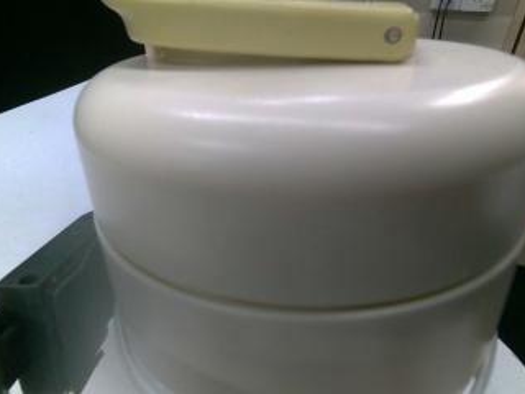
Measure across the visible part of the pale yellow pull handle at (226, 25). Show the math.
True size ≈ 4.6 cm
Edges: (124, 22), (416, 33)
Apparent size = √((416 - 124)² + (33 - 22)²) = 292 px
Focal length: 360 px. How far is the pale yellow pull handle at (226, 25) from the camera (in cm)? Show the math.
Depth = focal length × true size / apparent size = 360 × 4.6 / 292 = 5.7 cm
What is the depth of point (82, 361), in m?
0.071
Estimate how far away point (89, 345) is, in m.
0.073
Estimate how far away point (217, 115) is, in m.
0.047
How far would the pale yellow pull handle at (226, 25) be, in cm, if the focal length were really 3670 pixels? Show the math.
Depth = focal length × true size / apparent size = 3670 × 4.6 / 292 = 57.8 cm
